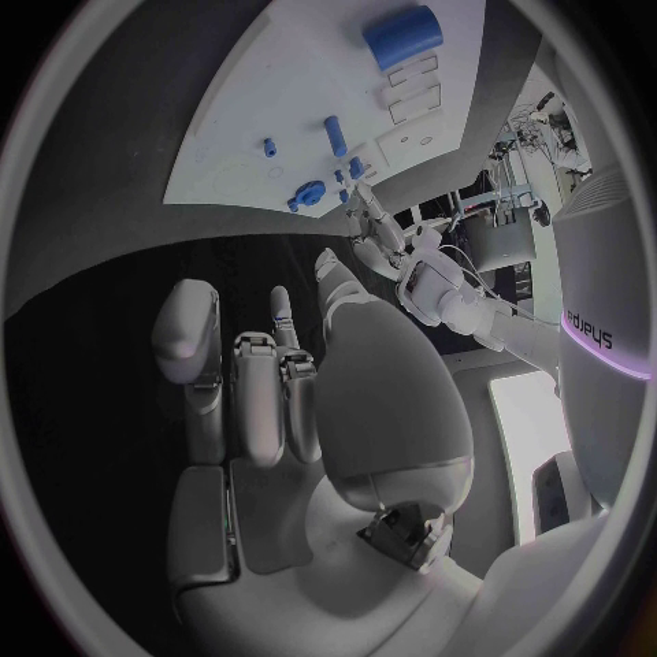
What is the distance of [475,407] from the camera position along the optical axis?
175.9 cm

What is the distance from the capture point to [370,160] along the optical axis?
0.882ft

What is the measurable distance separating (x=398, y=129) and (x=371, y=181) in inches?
6.03

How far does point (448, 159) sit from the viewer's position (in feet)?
1.032

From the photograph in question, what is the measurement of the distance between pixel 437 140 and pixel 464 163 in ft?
0.759

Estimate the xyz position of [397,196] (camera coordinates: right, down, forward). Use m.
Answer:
(0.236, -0.339, 0.511)

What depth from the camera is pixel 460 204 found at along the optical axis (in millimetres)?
1015

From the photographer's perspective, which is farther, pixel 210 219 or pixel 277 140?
pixel 210 219

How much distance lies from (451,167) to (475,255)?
130.0 centimetres

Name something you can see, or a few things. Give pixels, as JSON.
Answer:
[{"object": "white casing", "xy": [602, 293]}]

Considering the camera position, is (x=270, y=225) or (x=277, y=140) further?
(x=270, y=225)

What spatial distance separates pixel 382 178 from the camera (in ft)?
1.160

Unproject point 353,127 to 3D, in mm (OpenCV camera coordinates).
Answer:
(38, -208, 184)

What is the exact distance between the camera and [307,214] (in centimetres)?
43.9

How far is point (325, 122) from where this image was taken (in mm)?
155

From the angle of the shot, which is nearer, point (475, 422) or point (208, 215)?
point (208, 215)

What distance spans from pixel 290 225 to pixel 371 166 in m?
0.263

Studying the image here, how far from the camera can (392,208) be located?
24.46 inches
